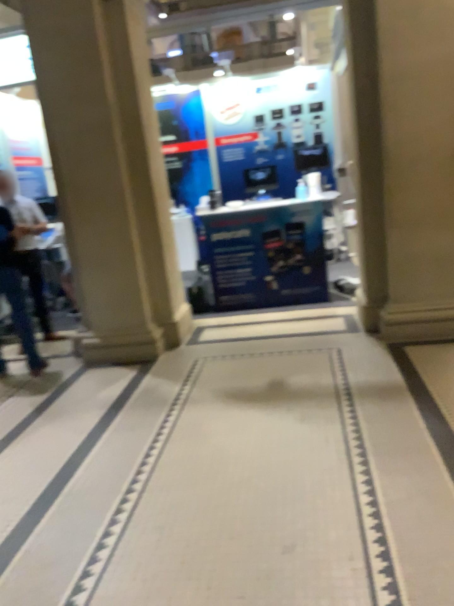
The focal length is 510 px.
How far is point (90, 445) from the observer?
3053 mm

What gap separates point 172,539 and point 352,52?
3.48 m

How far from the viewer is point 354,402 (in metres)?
3.15

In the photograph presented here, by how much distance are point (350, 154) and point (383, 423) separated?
233 centimetres

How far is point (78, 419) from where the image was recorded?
3.42 meters

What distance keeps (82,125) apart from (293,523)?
3.42 metres

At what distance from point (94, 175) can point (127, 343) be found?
1.47 m

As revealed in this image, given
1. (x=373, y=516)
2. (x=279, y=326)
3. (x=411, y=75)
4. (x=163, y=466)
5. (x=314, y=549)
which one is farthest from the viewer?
(x=279, y=326)

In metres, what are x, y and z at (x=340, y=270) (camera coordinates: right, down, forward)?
(1.02, -0.24, 4.57)

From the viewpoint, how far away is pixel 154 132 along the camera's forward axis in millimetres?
4465

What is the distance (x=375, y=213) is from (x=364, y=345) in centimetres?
107

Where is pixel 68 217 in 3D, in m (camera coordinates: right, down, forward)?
(-1.33, -0.67, 4.34)

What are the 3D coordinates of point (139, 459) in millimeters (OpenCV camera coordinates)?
(-477, 897, 2822)

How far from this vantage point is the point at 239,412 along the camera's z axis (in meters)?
3.24

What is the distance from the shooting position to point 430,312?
161 inches

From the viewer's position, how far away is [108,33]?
4066mm

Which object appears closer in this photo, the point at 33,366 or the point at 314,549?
the point at 314,549

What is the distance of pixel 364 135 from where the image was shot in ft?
13.3

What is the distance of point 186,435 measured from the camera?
3.03 metres

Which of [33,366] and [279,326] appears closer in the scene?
[33,366]

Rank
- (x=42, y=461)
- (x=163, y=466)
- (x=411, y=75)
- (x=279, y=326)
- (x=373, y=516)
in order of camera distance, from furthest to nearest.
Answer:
(x=279, y=326)
(x=411, y=75)
(x=42, y=461)
(x=163, y=466)
(x=373, y=516)

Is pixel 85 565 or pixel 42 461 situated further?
pixel 42 461

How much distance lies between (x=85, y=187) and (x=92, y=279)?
777mm
